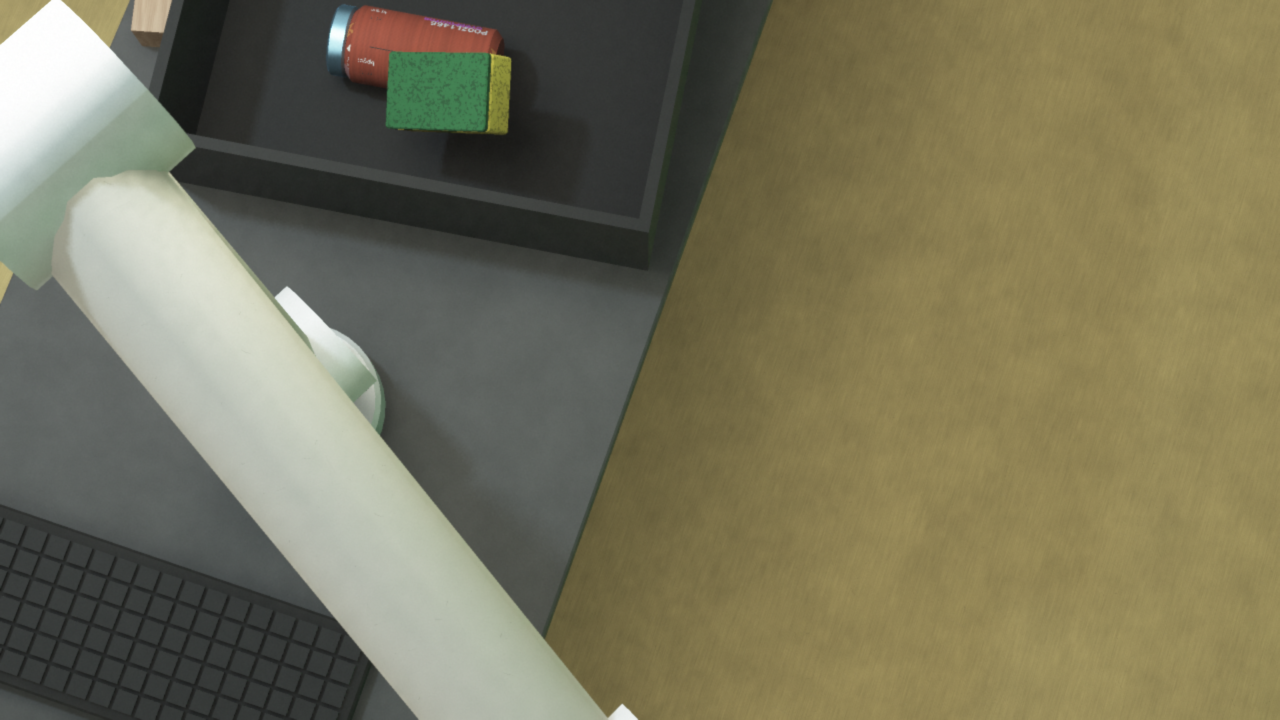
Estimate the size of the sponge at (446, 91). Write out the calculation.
Actual size ~ 9.9 cm
Endpoints: (387, 90), (509, 94)
Size in pixels = sqrt((509 - 387)**2 + (94 - 90)**2) = 122 px
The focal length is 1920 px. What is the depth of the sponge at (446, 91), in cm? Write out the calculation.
Depth = focal length * actual size / size in pixels = 1920 * 9.9 / 122 = 155.8 cm
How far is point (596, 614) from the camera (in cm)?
217.5
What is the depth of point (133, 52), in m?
1.614
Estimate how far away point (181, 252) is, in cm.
94.1
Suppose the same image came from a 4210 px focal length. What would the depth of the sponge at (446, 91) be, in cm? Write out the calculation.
Depth = focal length * actual size / size in pixels = 4210 * 9.9 / 122 = 341.6 cm
